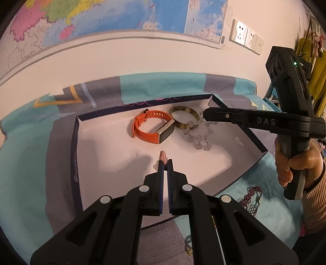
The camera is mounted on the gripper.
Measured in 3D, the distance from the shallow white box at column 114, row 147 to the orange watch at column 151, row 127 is 7.4cm.
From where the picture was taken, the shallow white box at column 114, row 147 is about 17.9cm away.
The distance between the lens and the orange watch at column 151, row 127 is 21.8cm.
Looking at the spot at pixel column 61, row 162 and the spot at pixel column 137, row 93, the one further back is the spot at pixel column 137, row 93.
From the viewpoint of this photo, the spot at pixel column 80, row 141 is 16.8cm away.
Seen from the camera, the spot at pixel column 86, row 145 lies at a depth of 17.2cm.
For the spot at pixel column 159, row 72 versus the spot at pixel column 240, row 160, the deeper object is the spot at pixel column 159, row 72.
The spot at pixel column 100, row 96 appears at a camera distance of 25.9cm.
